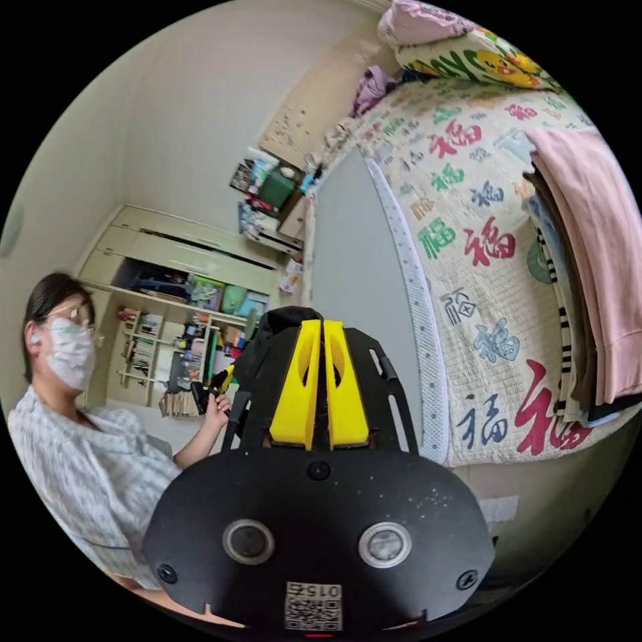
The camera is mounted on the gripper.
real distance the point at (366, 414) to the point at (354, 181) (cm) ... 117.4
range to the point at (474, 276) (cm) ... 34.2
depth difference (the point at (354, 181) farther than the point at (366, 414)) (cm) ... 80.1
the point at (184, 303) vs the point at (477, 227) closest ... point at (477, 227)
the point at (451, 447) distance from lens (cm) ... 31.6
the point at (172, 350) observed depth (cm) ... 225.4
